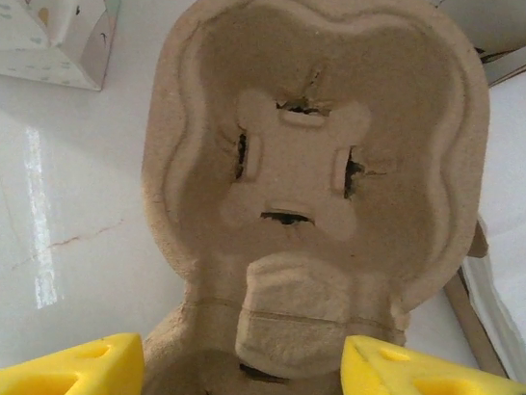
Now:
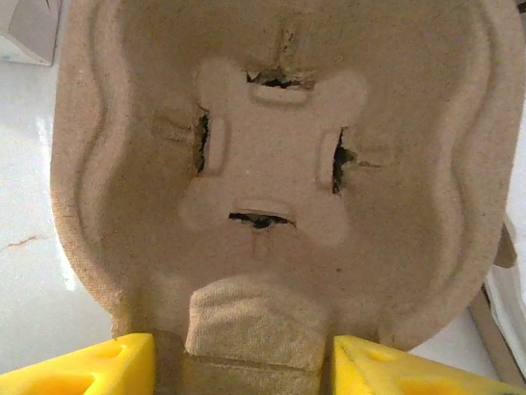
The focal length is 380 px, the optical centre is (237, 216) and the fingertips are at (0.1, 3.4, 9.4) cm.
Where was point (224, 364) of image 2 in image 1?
[275, 319]
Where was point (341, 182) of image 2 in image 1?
[351, 189]
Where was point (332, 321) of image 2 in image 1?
[354, 289]
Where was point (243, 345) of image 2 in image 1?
[290, 304]
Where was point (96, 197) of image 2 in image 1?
[177, 189]
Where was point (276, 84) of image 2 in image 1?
[300, 110]
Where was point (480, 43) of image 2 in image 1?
[457, 85]
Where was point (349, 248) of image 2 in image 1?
[358, 240]
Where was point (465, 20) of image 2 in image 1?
[446, 68]
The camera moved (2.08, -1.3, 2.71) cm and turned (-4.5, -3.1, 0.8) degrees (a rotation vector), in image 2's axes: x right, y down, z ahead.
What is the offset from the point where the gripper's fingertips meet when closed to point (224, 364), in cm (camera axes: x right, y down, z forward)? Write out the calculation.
Match in image 1: (275, 319)
Lens distortion: small
Corrected for the turn = (275, 319) rotated by (4.5, 3.1, -0.8) degrees = (296, 287)
Disparity in y = 287 - 364 = -77 px
Pixels from centre = 287 - 216 = 71 px
Depth = (focal length · move down - pixels from centre · move ahead) / disparity = (380 · (-1.3) - 71 · 2.71) / (-77) = (-494 - 192.41) / (-77) = -686.41 / (-77) = 8.9 cm
Right of the camera = (x - centre x) · depth / focal length = (224 - 237) · 8.9 / 380 = -0.3 cm
Down from the camera = (y - centre y) · depth / focal length = (364 - 216) · 8.9 / 380 = 3.5 cm
From the fingertips = (right, down, depth) - fingertips = (-0.3, 3.5, 8.9) - (0.1, 3.4, 9.4) = (-0.4, 0.1, -0.5) cm
If I closed now, would that point be between the fingertips? yes
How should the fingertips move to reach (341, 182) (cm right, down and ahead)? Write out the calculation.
Match in image 1: (351, 189)
Lens distortion: small
Corrected for the turn = (351, 189) rotated by (4.5, 3.1, -0.8) degrees = (374, 156)
Disparity in x = 374 - 341 = 33 px
Pixels from centre = 374 - 237 = 137 px
Depth = (focal length · move right - pixels from centre · move ahead) / disparity = (380 · 2.08 - 137 · 2.71) / 33 = (790.4 - 371.27) / 33 = 419.13 / 33 = 12.7 cm
Right of the camera = (x - centre x) · depth / focal length = (341 - 237) · 12.7 / 380 = 3.5 cm
Down from the camera = (y - centre y) · depth / focal length = (182 - 216) · 12.7 / 380 = -1.1 cm
From the fingertips = (right, down, depth) - fingertips = (3.5, -1.1, 12.7) - (0.1, 3.4, 9.4) = (3.4, -4.5, 3.3) cm
If I closed now, would that point be between the fingertips? no
